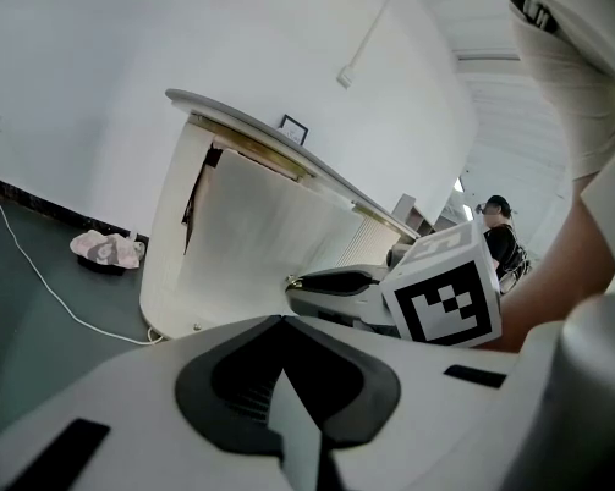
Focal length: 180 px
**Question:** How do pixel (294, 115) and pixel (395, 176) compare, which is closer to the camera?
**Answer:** pixel (294, 115)

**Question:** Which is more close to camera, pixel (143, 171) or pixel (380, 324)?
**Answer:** pixel (380, 324)

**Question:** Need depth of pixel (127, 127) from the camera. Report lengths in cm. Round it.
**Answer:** 48

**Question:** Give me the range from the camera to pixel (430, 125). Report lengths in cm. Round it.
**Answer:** 127

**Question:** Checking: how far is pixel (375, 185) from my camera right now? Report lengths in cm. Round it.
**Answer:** 130

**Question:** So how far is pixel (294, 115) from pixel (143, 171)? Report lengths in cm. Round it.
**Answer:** 79

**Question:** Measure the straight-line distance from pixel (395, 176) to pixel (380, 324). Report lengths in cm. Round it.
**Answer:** 152

